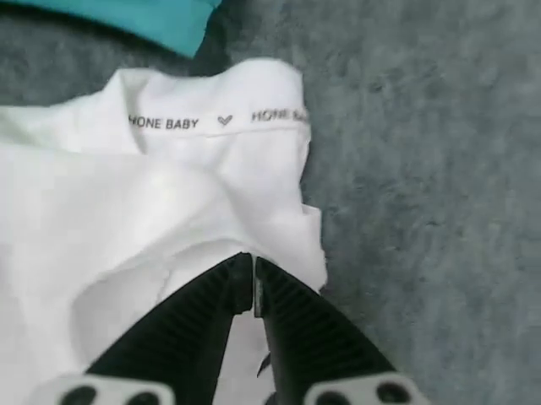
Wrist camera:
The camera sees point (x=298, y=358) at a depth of 8.6 cm.
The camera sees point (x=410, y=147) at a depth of 19.1 cm.
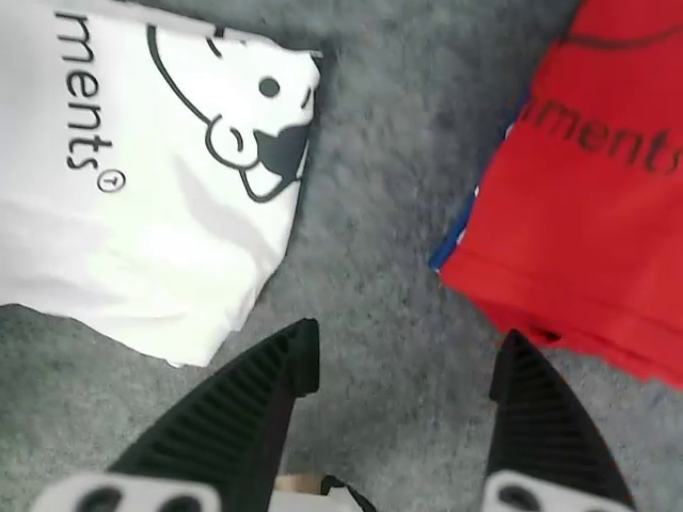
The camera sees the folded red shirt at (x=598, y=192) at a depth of 20.5 cm.
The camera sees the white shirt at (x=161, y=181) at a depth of 23.0 cm.
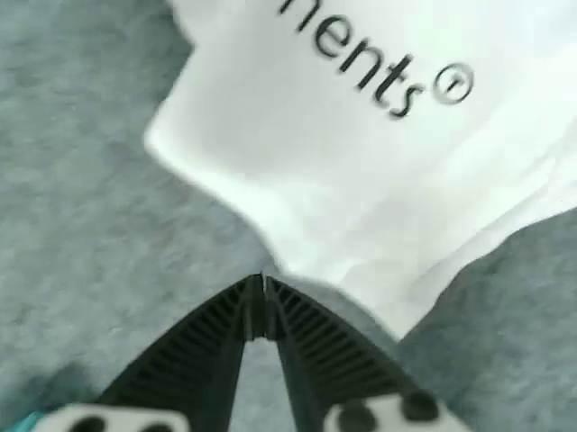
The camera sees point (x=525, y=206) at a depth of 17.4 cm.
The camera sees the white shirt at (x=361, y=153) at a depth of 16.9 cm.
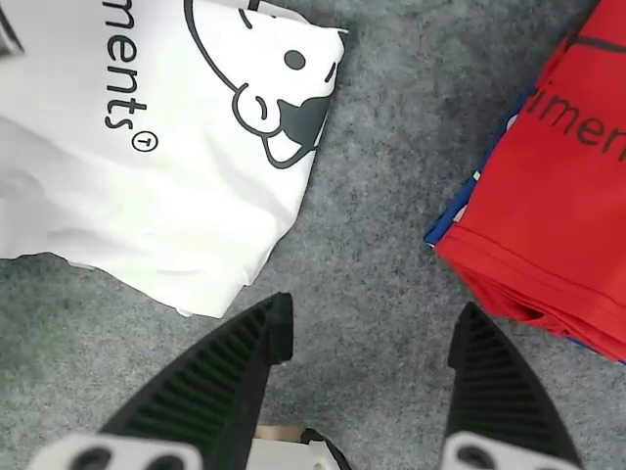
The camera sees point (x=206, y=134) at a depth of 23.2 cm.
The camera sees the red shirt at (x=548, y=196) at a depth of 20.7 cm.
